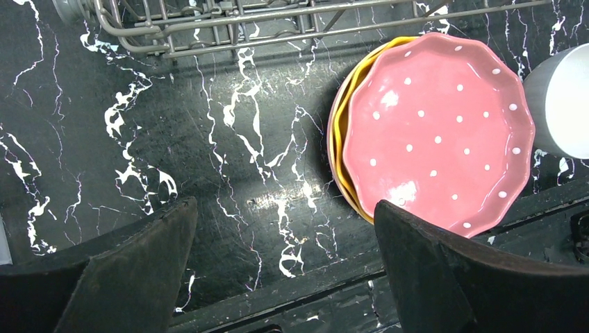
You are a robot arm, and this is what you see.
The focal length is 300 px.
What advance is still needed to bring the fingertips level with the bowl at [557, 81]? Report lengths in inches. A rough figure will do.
7 inches along the approach axis.
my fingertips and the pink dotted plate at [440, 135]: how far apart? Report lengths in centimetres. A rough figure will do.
approx 21 centimetres
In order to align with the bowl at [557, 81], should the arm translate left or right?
Right, no doubt.
